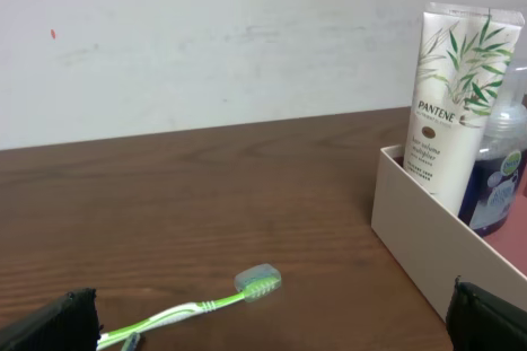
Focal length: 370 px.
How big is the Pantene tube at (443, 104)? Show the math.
Real span ≈ 13.0 cm
Edge pixels: (417, 180), (477, 8)
Span in pixels = sqrt((477 - 417)^2 + (180 - 8)^2) = 182 px
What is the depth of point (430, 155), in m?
0.284
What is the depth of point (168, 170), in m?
0.507
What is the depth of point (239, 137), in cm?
58.6
